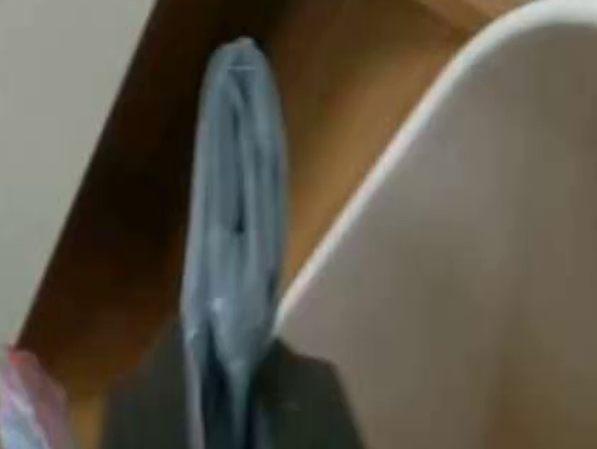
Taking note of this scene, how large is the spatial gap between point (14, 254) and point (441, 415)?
27.1 cm

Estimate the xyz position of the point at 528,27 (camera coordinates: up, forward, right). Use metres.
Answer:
(0.037, 0.196, 0.057)

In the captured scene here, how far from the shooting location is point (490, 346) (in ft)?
1.007

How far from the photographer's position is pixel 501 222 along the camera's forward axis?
0.861ft

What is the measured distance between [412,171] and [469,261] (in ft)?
0.158

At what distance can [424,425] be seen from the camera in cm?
33.3

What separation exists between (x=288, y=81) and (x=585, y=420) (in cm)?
35.6

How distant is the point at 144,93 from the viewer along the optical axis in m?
0.780

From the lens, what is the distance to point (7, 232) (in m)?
0.419

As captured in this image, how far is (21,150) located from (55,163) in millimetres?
22

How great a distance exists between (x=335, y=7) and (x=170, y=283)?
27.8 cm

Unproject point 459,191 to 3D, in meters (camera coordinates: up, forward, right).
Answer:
(0.008, 0.249, 0.053)

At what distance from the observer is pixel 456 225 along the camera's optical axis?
25.9 centimetres

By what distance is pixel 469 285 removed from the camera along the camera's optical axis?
0.925 ft

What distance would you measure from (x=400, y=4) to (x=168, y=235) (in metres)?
0.334

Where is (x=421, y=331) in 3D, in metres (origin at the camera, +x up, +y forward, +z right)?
(-0.033, 0.293, 0.048)

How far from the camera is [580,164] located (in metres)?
0.245

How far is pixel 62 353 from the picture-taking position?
60.7 cm
